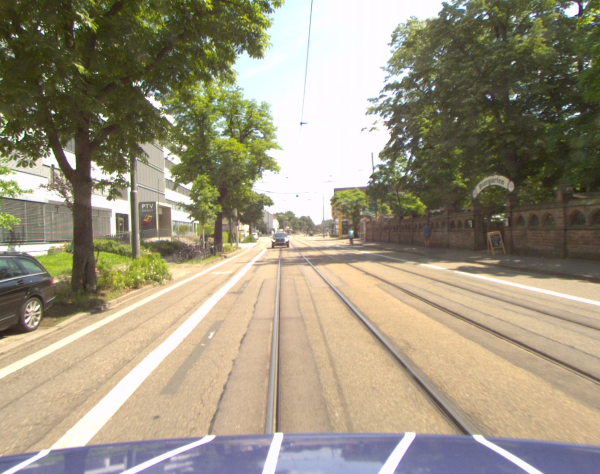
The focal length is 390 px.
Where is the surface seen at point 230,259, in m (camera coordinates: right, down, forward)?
(-4.63, 1.49, 24.98)

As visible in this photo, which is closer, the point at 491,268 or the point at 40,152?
the point at 40,152

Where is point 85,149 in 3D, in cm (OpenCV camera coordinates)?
(-544, -220, 952)

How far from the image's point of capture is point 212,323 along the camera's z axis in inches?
285

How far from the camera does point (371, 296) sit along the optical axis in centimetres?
942

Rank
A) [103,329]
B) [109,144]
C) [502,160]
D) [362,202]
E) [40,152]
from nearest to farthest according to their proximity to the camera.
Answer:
[103,329], [40,152], [109,144], [502,160], [362,202]

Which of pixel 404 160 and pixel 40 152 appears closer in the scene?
pixel 40 152

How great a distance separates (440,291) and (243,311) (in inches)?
199

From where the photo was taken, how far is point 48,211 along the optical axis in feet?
89.3

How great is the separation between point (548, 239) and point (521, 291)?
8.23m

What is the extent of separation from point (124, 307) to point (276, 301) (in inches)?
149

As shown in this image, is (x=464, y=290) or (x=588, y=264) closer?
(x=464, y=290)

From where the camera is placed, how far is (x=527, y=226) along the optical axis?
17922mm

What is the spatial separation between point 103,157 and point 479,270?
1305 cm

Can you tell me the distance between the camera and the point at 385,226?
42.3 metres

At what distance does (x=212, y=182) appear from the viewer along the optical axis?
95.2 ft

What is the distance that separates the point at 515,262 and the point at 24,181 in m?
26.3

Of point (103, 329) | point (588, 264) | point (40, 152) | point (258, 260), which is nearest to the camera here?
point (103, 329)

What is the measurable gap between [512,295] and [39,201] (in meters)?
26.1

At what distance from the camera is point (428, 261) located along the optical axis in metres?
19.4

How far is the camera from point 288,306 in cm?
863

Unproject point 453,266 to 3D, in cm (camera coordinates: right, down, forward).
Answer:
(614, 121, 1616)

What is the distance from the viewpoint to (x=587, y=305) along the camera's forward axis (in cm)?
813
